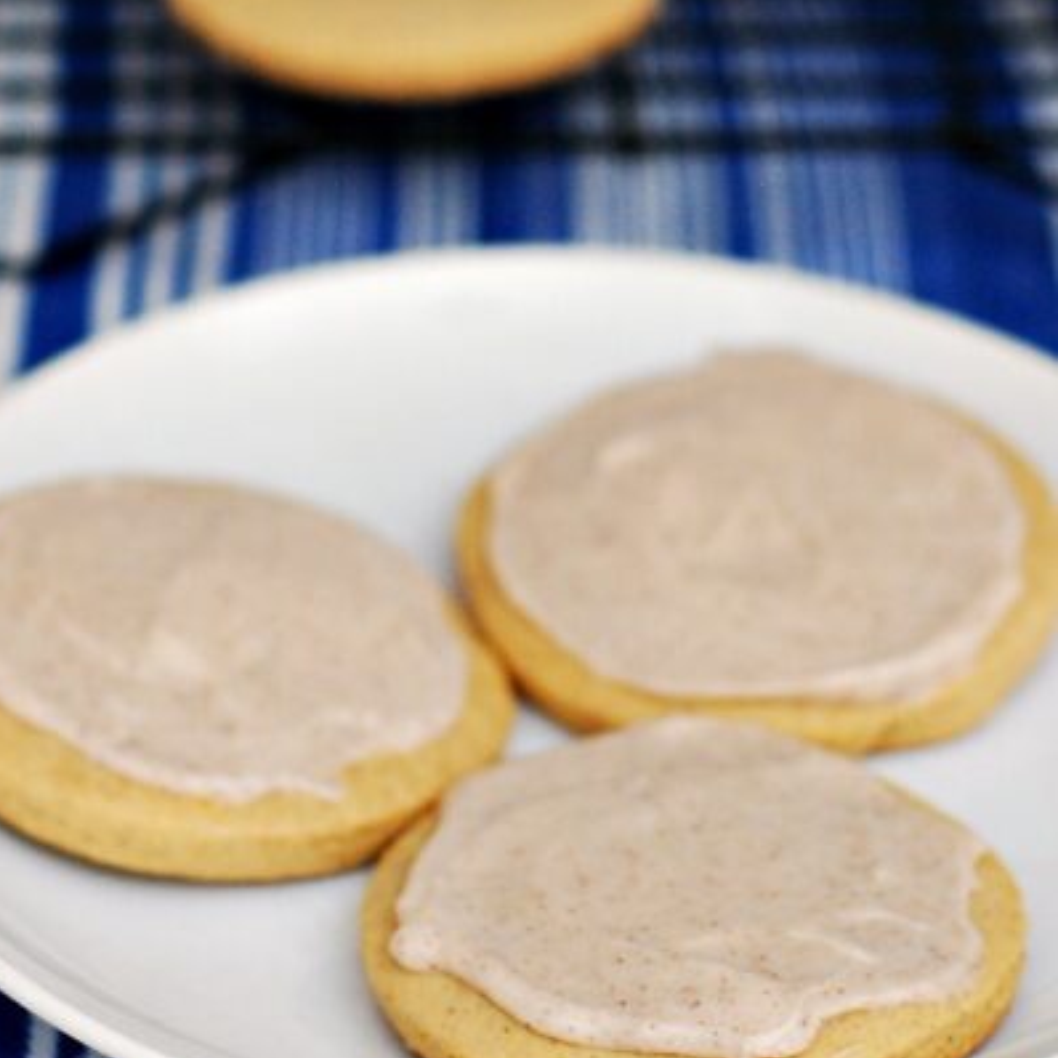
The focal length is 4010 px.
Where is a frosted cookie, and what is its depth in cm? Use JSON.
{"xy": [689, 931], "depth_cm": 43.1}
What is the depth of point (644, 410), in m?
0.527
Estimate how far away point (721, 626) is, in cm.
48.7
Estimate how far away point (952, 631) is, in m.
0.483
